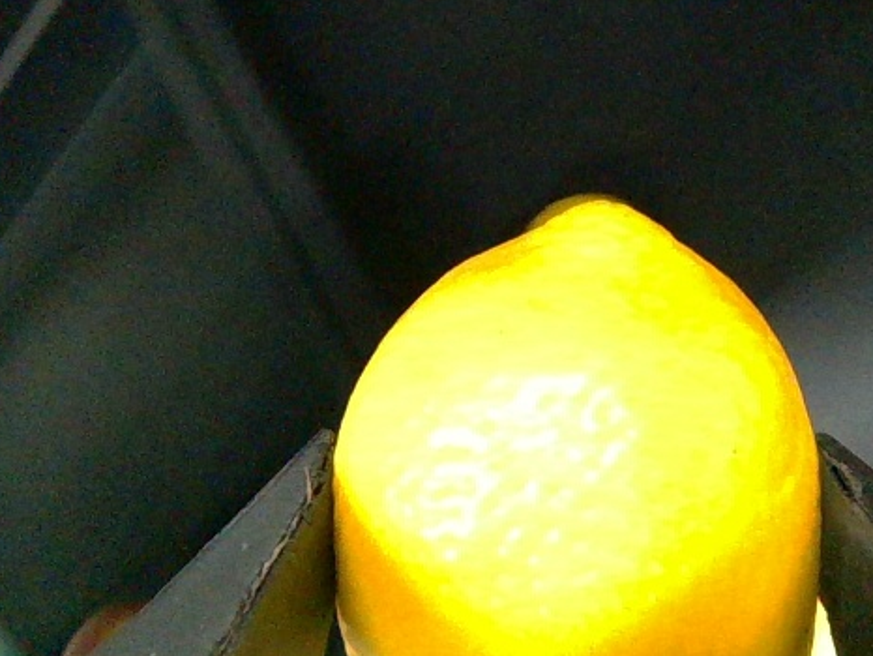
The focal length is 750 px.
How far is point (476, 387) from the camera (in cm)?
8.2
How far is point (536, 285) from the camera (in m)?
0.09
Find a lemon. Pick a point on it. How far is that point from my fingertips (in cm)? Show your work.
Where the fingertips would meet: at (572, 461), depth ≈ 10.0 cm
Lemon: at (581, 473), depth ≈ 7.6 cm
Ahead = object depth - fingertip depth = 7.6 - 10.0 = -2.4 cm
Right of the fingertips ≈ -0.1 cm
Down from the fingertips ≈ -0.4 cm
Distance = √(ahead² + right² + down²) = √((-2.4)² + (-0.1)² + (-0.4)²) = 2.4 cm
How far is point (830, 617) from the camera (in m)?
0.09
